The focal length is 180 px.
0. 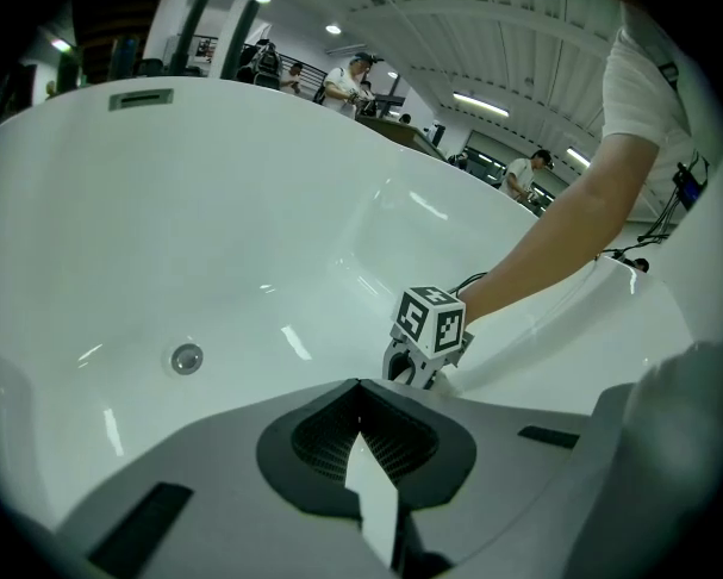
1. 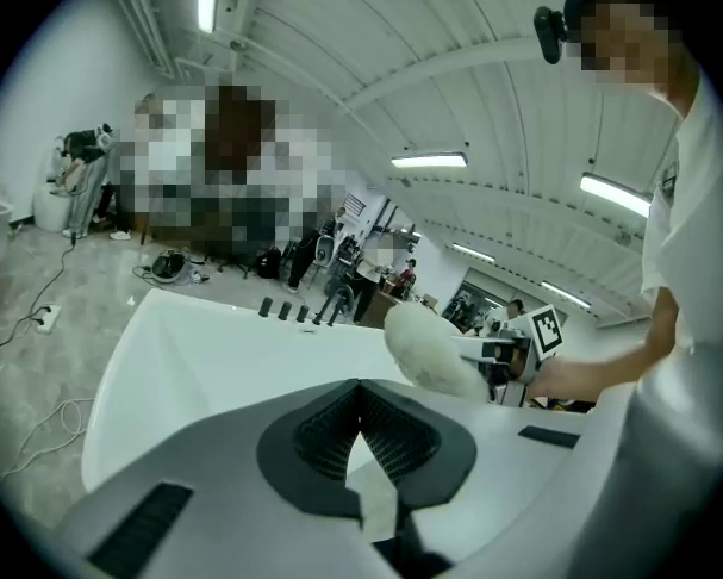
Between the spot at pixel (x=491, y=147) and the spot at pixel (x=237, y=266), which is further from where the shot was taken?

Probably the spot at pixel (x=237, y=266).

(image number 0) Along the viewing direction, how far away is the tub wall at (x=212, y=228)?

The camera is 291 mm from the tub wall at (x=212, y=228).

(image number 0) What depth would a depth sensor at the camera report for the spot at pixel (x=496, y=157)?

Maybe 3629 mm.

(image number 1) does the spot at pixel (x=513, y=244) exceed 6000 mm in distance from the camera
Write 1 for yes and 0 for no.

0

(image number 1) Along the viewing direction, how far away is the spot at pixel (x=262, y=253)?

It's 2873 mm away.

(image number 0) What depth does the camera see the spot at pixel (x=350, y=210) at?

About 565 mm.

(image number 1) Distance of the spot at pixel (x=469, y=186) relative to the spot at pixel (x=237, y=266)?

About 4034 mm, straight-line.

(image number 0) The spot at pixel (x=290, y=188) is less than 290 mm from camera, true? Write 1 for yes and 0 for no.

0

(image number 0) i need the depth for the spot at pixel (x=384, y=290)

Roughly 630 mm from the viewpoint.

